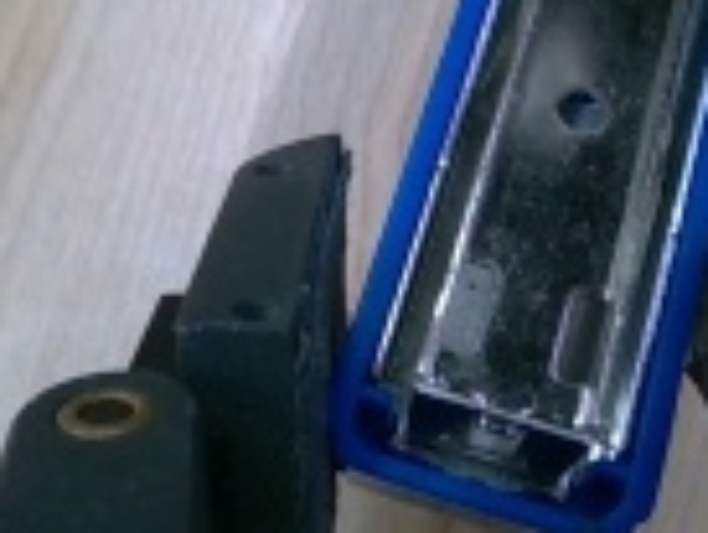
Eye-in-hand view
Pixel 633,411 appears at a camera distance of 8 centimetres.
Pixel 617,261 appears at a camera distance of 9 centimetres.
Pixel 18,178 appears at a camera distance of 14 centimetres.
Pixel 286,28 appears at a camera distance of 14 centimetres.
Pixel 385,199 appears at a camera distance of 14 centimetres.
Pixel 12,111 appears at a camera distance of 14 centimetres.
